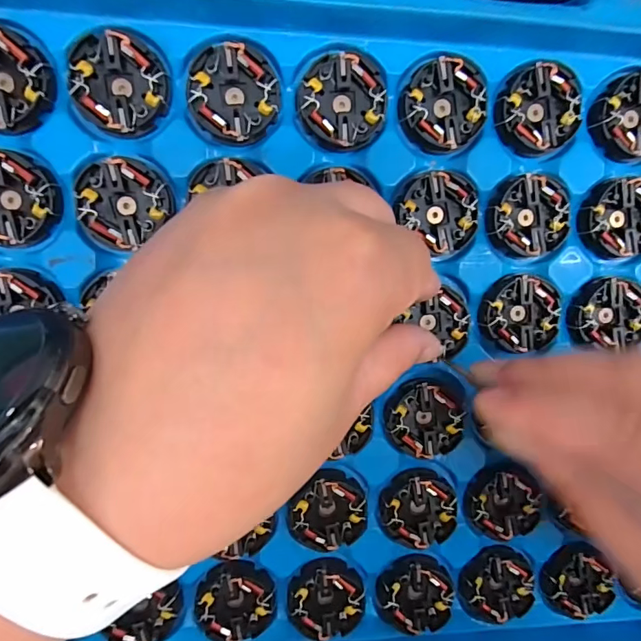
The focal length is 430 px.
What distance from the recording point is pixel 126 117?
5.80 inches

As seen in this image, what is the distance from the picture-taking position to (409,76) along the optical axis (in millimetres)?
159

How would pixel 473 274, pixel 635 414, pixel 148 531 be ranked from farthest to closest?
1. pixel 473 274
2. pixel 635 414
3. pixel 148 531

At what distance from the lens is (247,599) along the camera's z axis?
0.183 m

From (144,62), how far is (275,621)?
0.724ft

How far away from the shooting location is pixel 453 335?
0.173 meters

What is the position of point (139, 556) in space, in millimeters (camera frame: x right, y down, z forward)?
(-35, 46, 85)

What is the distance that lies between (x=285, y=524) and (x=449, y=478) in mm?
73

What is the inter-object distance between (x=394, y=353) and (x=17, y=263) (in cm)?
13.6

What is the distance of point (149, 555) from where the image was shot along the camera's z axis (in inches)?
3.39

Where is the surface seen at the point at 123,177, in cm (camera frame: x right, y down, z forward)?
(-6.8, -4.9, 14.9)

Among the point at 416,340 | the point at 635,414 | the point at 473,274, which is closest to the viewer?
the point at 635,414

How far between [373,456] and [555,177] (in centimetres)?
13.3

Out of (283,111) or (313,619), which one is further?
(313,619)

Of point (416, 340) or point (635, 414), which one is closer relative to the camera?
point (635, 414)

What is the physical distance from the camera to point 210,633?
6.93 inches

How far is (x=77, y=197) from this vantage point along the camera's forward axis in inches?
5.90

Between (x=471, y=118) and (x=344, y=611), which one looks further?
(x=344, y=611)

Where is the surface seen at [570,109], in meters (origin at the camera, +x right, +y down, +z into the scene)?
(0.095, -0.080, 0.165)

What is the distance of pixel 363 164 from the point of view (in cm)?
16.2

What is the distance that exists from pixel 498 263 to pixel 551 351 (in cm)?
4.6

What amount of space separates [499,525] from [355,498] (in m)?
0.064

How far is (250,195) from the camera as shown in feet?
0.300
